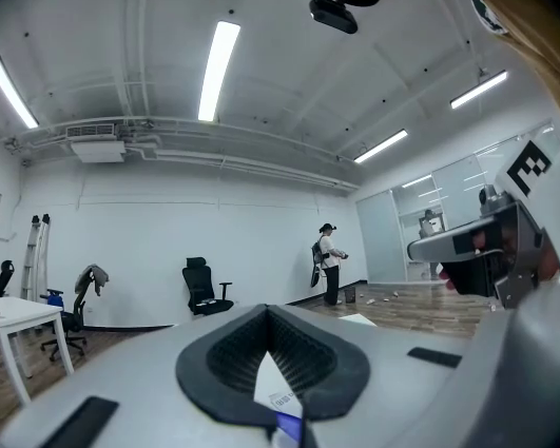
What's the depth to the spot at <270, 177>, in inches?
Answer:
133.8
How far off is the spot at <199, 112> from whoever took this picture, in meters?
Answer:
1.496
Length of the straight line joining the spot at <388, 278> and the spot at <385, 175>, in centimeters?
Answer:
258.9
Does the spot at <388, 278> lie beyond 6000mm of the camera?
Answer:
No.
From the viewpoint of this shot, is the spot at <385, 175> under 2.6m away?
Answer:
No.
